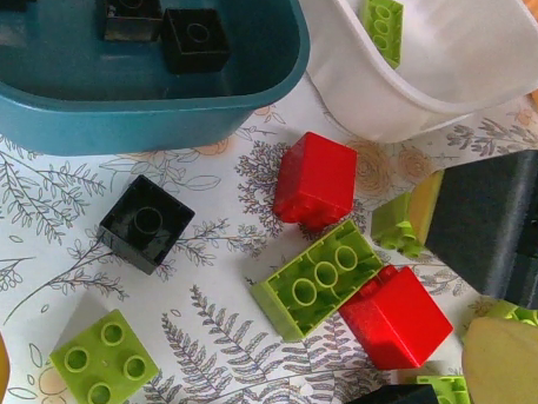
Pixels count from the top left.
Which way along the image's horizontal axis does the red lego at pixel column 392, row 316 need to go to meet the lime brick at pixel column 105, row 363? Reply with left or right. left
Can you tell me which way the gripper should slide sideways to avoid the dark teal tub at pixel column 60, row 90? right
To reach the white tub at pixel column 476, row 54, does the dark teal tub at pixel column 60, row 90 need to go left or right, judging by the image? right
Is the red lego at pixel column 392, row 316 a place that the white tub at pixel column 476, row 54 reaches by moving closer to the camera or farther from the camera? closer
On the screen, to get to the dark teal tub at pixel column 60, row 90, which vertical direction does the lime brick at pixel column 105, row 363 need to take? up
Would carrying the lime brick at pixel column 105, row 363 to the white tub at pixel column 476, row 54 move it farther from the camera or closer to the camera? farther
